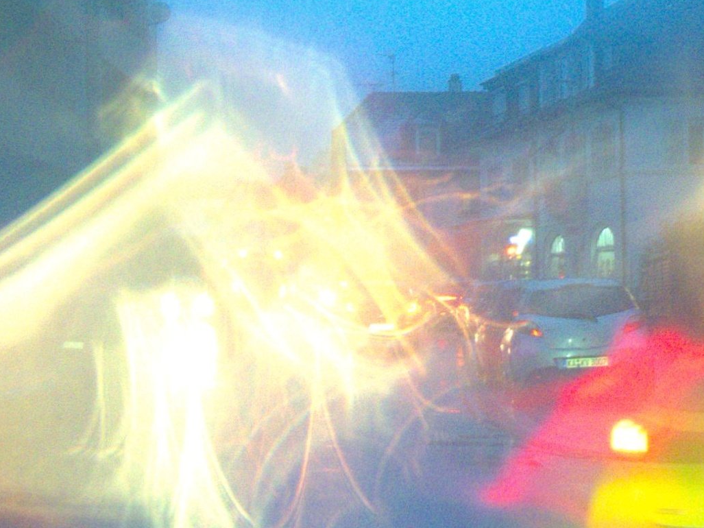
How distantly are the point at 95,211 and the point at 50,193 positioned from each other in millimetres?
5270

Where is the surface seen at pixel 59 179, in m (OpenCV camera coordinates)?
(-5.75, -1.66, 46.50)

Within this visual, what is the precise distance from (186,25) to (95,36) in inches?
502

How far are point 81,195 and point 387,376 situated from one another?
9971 mm

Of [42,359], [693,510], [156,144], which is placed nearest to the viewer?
[693,510]

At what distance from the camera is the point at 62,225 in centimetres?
5215

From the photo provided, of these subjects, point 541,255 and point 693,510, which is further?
point 541,255

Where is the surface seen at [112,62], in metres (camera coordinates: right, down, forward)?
(-5.54, -4.64, 54.60)

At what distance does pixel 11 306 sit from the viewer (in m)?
48.7

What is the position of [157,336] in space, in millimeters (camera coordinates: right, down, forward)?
(-3783, 1390, 45746)

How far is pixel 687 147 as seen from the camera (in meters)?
75.6

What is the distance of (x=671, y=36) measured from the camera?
253 feet

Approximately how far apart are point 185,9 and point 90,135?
14.9 m

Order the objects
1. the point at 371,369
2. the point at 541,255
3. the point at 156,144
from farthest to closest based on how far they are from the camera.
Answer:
the point at 156,144 → the point at 371,369 → the point at 541,255

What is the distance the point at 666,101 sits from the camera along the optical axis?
248 feet

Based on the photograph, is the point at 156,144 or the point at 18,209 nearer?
the point at 18,209

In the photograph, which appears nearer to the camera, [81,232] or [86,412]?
[86,412]

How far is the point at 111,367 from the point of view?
4573 cm

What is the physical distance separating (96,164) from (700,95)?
3037 centimetres

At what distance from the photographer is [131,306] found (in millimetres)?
45841

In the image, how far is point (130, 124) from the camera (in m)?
64.1

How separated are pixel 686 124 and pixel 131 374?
1345 inches

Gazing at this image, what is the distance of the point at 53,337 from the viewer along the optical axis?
4574cm
